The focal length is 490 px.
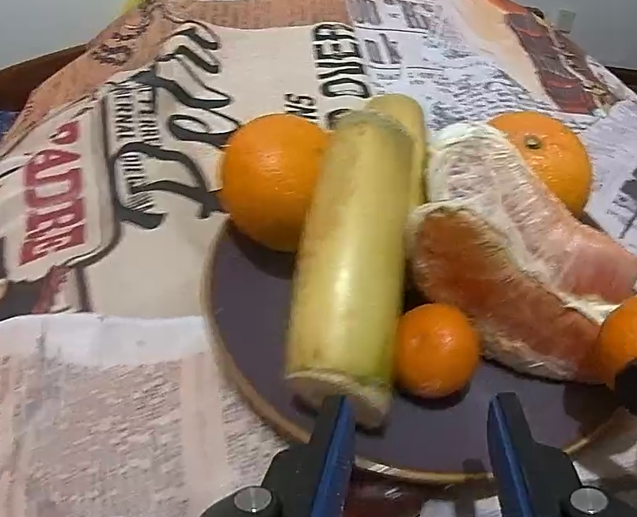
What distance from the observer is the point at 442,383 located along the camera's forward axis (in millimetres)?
159

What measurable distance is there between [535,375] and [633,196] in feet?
0.553

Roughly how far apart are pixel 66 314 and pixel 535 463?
0.188 meters

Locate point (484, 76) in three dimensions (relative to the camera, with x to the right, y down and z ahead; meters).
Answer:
(0.137, -0.161, 0.384)

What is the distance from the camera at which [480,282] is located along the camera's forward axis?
0.529 feet

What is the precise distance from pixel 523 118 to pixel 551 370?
122 millimetres

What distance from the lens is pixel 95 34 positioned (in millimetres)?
1228

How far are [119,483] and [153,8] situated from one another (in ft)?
1.739

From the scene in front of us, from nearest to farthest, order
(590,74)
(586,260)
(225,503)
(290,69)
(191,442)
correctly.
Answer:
1. (225,503)
2. (191,442)
3. (586,260)
4. (290,69)
5. (590,74)

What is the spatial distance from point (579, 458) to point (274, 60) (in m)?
0.374

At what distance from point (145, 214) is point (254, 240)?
0.063m

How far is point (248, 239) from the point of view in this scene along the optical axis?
8.74 inches

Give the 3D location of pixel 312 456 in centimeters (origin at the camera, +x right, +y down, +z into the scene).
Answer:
(-0.2, 4.0, 9.3)

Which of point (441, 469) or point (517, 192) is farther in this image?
point (517, 192)

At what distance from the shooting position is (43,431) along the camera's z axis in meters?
0.155

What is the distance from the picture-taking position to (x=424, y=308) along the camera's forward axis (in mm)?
169

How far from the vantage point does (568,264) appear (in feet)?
0.598

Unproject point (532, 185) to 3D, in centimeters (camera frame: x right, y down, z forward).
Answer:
(8.8, -3.2, 18.8)

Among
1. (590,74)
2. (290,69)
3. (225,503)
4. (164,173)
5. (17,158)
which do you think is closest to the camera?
(225,503)

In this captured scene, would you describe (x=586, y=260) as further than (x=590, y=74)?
No

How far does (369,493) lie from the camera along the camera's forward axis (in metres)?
0.141

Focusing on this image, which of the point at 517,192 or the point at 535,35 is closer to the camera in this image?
the point at 517,192

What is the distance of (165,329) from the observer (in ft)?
0.640
